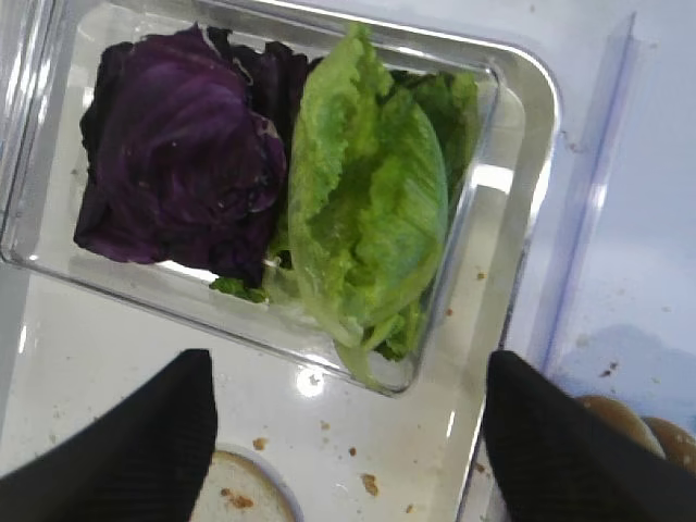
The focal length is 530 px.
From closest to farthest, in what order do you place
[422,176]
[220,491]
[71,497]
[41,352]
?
[71,497] < [422,176] < [220,491] < [41,352]

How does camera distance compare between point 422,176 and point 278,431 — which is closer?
point 422,176

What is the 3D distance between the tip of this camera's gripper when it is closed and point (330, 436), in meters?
0.162

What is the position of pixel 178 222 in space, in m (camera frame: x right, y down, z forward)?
(-0.076, -0.010, 0.234)

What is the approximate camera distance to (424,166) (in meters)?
0.201

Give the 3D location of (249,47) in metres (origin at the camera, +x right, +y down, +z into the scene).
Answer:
(-0.045, -0.089, 0.239)

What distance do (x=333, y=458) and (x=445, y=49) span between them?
206mm

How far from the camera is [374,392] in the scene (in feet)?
0.845

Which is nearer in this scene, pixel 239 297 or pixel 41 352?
pixel 239 297

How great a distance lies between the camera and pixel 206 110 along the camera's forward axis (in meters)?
0.219

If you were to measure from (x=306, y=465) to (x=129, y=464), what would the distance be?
0.690ft

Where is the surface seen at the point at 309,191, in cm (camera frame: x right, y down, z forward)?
(-1.7, -2.1, 21.2)

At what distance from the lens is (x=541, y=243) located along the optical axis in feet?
0.822

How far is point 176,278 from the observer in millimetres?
277

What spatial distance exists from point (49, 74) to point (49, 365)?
156mm

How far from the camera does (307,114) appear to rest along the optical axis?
0.202 metres

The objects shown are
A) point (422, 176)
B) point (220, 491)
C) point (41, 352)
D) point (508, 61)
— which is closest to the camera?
point (422, 176)

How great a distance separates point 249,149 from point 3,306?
178mm

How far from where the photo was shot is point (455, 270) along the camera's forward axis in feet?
0.838

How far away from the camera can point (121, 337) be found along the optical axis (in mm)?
283

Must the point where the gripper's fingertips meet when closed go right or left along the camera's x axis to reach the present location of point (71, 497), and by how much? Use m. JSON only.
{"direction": "left", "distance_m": 0.034}

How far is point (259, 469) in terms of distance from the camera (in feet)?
0.894

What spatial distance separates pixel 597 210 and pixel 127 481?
0.230 meters

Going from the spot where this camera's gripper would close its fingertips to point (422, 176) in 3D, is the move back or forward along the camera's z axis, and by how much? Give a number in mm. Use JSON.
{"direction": "forward", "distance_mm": 83}

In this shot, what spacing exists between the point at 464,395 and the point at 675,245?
0.387 ft

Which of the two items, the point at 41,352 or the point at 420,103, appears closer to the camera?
the point at 420,103

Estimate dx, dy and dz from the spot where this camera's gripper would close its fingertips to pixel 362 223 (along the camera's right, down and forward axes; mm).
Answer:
(5, -42, 99)
